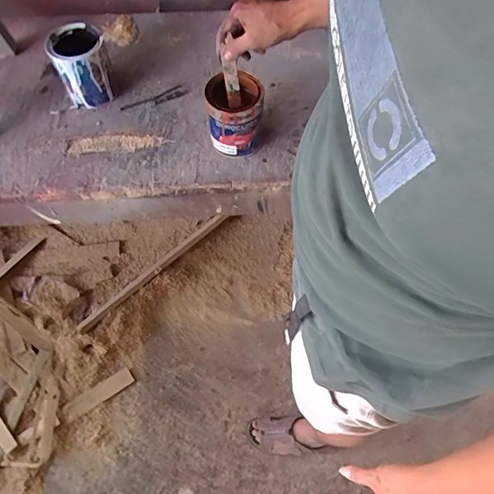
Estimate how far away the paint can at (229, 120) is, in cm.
78.4
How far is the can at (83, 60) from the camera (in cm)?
85.4
